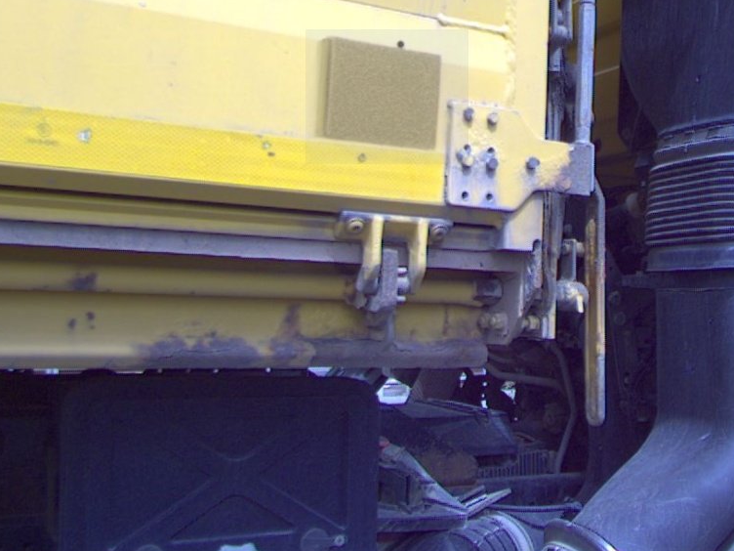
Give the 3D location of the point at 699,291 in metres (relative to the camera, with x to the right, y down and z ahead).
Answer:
(0.62, 0.03, 1.73)

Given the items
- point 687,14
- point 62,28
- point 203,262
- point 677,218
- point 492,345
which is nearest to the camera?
point 203,262

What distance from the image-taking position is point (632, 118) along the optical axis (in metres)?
1.88

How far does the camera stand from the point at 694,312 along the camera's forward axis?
1.60 m

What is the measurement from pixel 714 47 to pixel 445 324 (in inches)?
59.6

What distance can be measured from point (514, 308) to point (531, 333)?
0.08 metres

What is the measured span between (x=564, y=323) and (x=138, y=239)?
150 centimetres

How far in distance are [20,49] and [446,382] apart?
2146mm

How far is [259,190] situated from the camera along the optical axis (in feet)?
4.76

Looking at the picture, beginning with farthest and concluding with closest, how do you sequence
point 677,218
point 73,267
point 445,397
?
point 445,397 > point 677,218 > point 73,267

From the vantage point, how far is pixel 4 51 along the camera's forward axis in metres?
1.32

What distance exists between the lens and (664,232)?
1760mm

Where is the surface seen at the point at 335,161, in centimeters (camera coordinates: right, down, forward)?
(-4, -17, 150)

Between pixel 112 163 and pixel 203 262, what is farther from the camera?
pixel 112 163

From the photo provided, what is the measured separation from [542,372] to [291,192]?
1.27 meters

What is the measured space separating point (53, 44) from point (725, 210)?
3.40 ft

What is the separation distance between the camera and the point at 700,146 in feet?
5.09

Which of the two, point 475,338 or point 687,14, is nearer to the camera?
point 687,14

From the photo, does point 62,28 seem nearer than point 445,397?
Yes

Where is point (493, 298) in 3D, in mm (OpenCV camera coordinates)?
(365, 64, 2719)

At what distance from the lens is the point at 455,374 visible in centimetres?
317

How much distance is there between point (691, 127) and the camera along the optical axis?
1576 mm

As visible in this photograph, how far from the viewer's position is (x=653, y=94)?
1853 millimetres
